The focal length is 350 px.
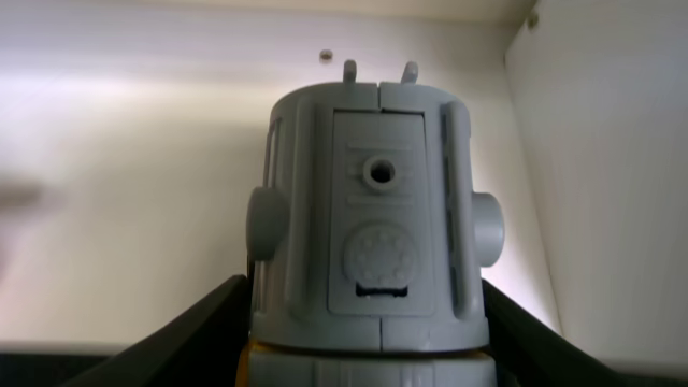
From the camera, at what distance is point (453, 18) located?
0.741ft

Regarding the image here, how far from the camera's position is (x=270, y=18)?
22.1 cm

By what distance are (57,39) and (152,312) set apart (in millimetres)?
179

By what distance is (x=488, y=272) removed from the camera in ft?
0.52

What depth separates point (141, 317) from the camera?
0.14 m

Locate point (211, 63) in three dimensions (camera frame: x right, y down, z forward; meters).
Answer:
(-0.073, -0.076, 0.203)

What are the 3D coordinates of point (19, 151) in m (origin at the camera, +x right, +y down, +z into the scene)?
(-0.159, -0.022, 0.174)

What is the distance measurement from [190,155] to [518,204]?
0.17 meters

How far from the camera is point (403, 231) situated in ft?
0.20

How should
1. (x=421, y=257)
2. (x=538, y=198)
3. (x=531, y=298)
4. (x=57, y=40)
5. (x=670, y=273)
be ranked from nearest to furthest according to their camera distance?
(x=421, y=257)
(x=670, y=273)
(x=531, y=298)
(x=538, y=198)
(x=57, y=40)

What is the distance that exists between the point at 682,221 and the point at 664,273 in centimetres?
1.8

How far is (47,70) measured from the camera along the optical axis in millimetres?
196

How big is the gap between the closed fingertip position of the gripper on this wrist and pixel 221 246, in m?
0.08

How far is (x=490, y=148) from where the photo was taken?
187mm

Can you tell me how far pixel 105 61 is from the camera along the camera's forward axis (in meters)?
0.20

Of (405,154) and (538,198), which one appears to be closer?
(405,154)

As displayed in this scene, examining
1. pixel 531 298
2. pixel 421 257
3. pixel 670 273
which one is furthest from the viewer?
pixel 531 298

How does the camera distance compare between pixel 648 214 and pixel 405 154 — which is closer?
pixel 405 154

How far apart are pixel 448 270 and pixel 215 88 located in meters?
0.18

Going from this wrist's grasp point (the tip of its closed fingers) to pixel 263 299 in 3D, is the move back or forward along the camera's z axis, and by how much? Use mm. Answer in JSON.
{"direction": "back", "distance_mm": 30}

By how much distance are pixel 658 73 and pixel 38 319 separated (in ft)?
0.83

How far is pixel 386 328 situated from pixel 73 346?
0.476ft

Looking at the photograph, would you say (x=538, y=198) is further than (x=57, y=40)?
No

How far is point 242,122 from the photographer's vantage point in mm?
187

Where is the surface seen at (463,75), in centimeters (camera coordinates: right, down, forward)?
(7.6, -7.1, 20.8)

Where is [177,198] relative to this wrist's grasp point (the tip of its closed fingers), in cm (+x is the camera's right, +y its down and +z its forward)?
(-7.6, -3.4, 7.0)

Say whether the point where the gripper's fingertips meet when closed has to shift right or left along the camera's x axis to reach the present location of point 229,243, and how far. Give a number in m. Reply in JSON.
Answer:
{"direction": "left", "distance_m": 0.049}
